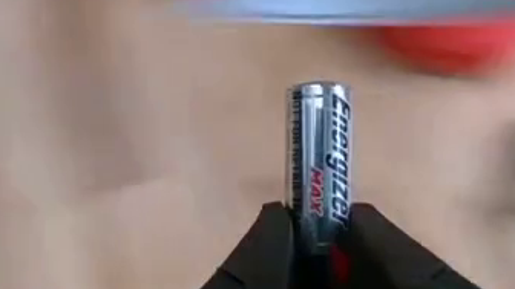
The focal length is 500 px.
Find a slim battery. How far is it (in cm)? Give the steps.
Position in the image: (318, 101)
Endpoints: (287, 167), (350, 168)
Size in the image = sqrt((350 - 287)**2 + (168 - 167)**2) = 63 px
Real size ~ 1.2 cm
Distance = focal length * real size / size in the image = 500 * 1.2 / 63 = 9.5 cm
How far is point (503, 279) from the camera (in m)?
0.252
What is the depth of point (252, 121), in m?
0.252
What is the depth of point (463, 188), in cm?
25.9
